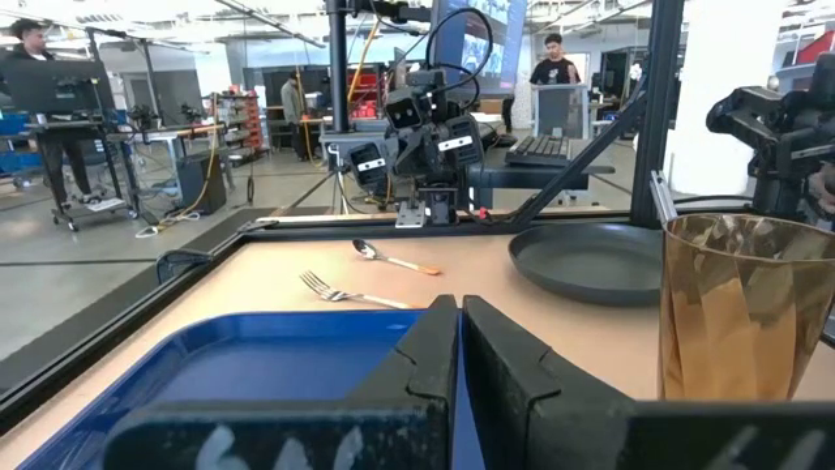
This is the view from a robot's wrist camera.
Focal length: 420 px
Question: Lining up with the tray at (x=341, y=344) — what's the left/right and up/down move for the gripper?
1: 0.096 meters right / 0.201 meters up
2: 0.096 meters left / 0.201 meters down
3: 0.096 meters right / 0.201 meters down
4: 0.096 meters left / 0.201 meters up
Answer: 2: 0.096 meters left / 0.201 meters down

Question: Along the gripper's pointing direction, how far is the fingertip plane from the tray at (x=341, y=344)?
1: 0.168 meters
2: 0.284 meters
Answer: 2: 0.284 meters

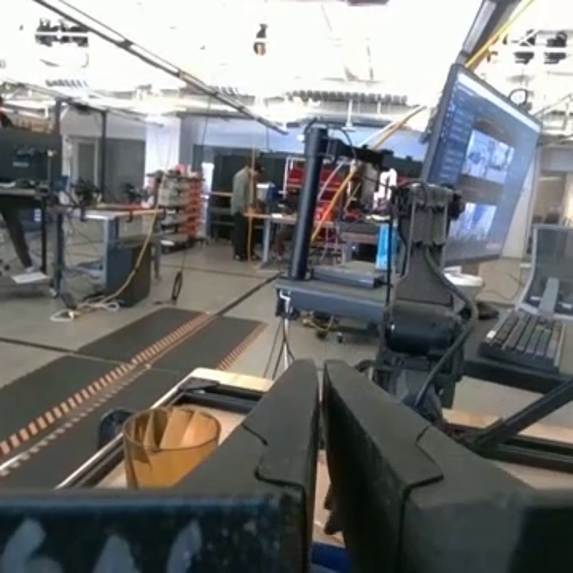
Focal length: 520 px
Question: Lining up with the cup — what's the left/right and up/down move for the gripper?
1: 0.114 meters right / 0.256 meters down
2: 0.114 meters left / 0.256 meters down
3: 0.114 meters left / 0.256 meters up
4: 0.114 meters right / 0.256 meters up
Answer: 2: 0.114 meters left / 0.256 meters down

Question: Along the gripper's pointing direction, how far is the fingertip plane from the cup?
1: 0.695 meters
2: 0.339 meters
3: 0.165 meters
4: 0.080 meters
Answer: 2: 0.339 meters

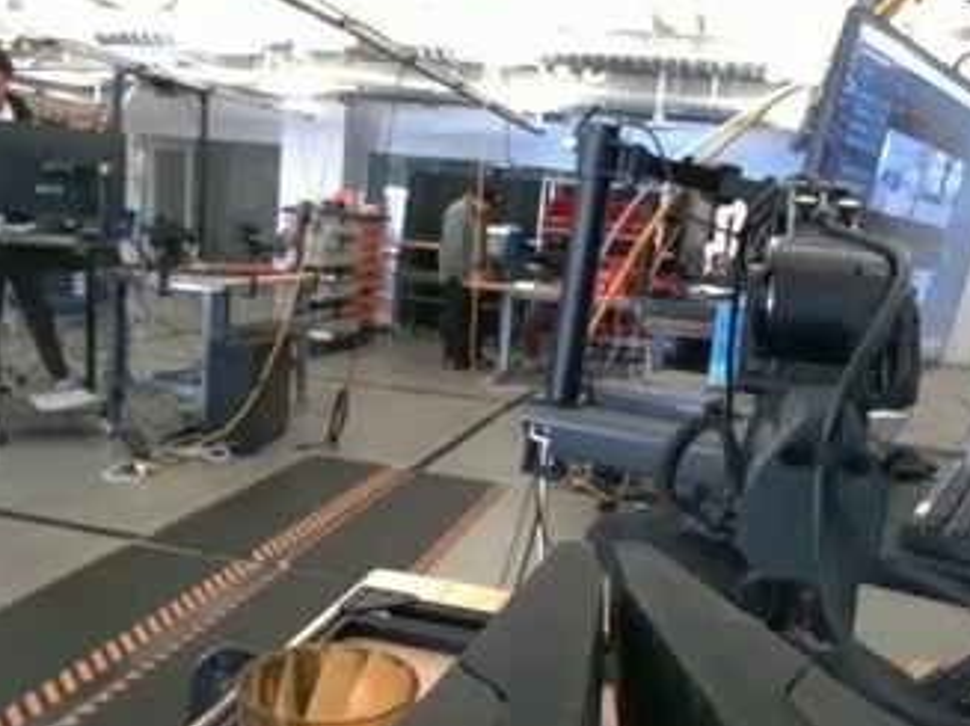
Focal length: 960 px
Question: Lining up with the cup — what's the left/right and up/down move for the gripper?
1: 0.114 meters right / 0.261 meters down
2: 0.114 meters left / 0.261 meters down
3: 0.114 meters right / 0.261 meters up
4: 0.114 meters left / 0.261 meters up
Answer: 2: 0.114 meters left / 0.261 meters down

Question: Along the gripper's pointing direction, how far is the fingertip plane from the cup?
1: 0.337 meters
2: 0.155 meters
Answer: 1: 0.337 meters

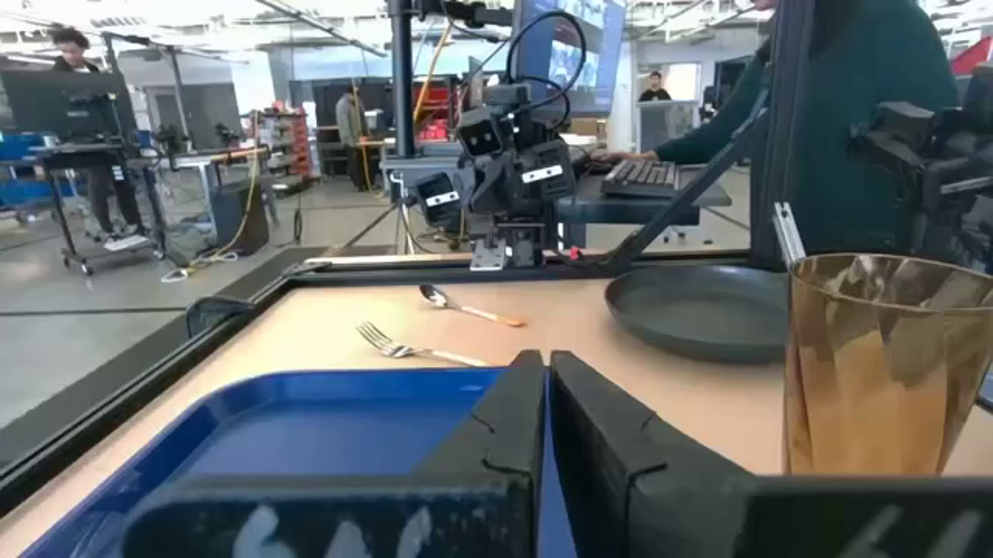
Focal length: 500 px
Question: Lining up with the tray at (x=366, y=419) — what's the left/right and up/down move for the gripper?
1: 0.127 meters right / 0.203 meters up
2: 0.127 meters left / 0.203 meters down
3: 0.127 meters left / 0.203 meters up
4: 0.127 meters right / 0.203 meters down
Answer: 2: 0.127 meters left / 0.203 meters down

Question: Along the gripper's pointing direction, how far is the fingertip plane from the tray at (x=366, y=419)?
1: 0.270 meters
2: 0.523 meters
3: 1.013 meters
Answer: 1: 0.270 meters

